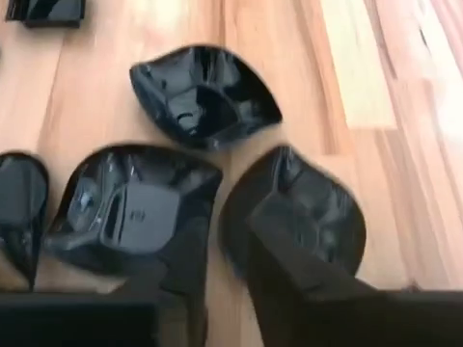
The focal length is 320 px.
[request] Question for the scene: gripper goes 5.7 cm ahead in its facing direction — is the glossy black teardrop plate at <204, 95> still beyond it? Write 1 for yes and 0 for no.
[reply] 1
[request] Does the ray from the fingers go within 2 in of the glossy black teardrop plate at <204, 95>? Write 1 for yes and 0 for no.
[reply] 1
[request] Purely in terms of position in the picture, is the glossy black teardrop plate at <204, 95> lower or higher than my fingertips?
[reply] higher
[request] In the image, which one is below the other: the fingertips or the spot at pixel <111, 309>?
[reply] the spot at pixel <111, 309>
